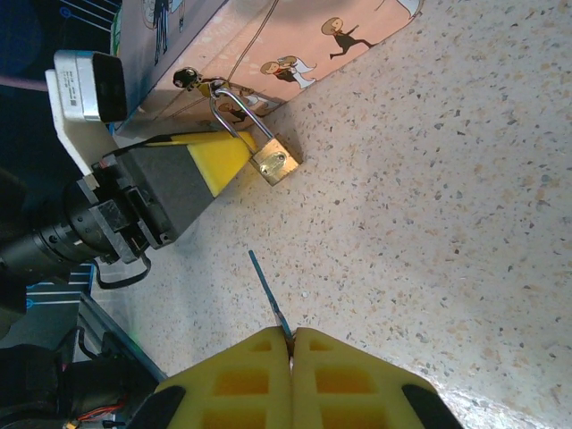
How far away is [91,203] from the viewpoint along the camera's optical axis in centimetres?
21.1

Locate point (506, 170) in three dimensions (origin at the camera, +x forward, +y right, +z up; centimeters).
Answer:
(14.5, 9.1, 2.0)

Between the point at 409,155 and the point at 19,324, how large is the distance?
73.9 cm

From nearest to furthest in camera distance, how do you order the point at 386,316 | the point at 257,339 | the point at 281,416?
the point at 281,416
the point at 257,339
the point at 386,316

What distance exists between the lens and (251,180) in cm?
28.4

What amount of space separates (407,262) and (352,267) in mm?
35

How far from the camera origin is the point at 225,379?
0.234 feet

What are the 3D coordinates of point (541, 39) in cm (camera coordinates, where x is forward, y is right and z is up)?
(14.0, 10.3, 7.2)

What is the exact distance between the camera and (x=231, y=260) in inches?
11.52

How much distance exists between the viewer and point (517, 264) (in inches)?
5.43

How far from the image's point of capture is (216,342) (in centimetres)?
29.7

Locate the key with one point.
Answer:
[268, 293]

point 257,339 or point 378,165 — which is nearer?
point 257,339

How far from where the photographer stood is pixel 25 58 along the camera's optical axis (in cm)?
60.8

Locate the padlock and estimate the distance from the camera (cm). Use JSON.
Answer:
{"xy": [275, 161], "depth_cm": 23.4}

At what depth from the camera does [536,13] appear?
0.143 metres

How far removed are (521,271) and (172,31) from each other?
0.223m

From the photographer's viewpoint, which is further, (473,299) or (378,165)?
(378,165)

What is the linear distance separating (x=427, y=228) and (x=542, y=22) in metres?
0.095
